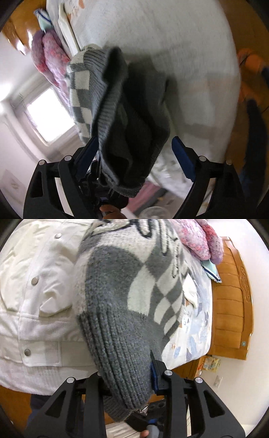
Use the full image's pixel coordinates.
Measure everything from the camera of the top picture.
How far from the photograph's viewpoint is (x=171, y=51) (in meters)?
0.119

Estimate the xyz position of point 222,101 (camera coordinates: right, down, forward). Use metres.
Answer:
(0.119, -0.011, 0.101)

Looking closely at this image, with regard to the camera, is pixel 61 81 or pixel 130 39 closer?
pixel 130 39

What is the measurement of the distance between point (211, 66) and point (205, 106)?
6.2 cm

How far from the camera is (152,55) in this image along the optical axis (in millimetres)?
148

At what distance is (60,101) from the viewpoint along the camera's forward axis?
95.29 inches

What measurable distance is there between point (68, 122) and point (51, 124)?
585mm

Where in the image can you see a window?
[47, 114]

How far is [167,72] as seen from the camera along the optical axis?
0.147m

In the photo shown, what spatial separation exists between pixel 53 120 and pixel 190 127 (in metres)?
3.375

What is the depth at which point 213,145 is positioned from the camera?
0.148 m

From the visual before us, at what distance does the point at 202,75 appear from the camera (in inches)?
4.20

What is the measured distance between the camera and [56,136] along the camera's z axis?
7.894ft

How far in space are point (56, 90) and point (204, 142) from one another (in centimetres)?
327.1

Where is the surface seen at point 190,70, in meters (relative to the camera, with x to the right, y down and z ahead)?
(0.075, -0.052, 0.116)

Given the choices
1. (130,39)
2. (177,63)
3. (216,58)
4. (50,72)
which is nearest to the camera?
(216,58)

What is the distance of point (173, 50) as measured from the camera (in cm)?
11.6

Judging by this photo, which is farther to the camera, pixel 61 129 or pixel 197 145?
pixel 61 129
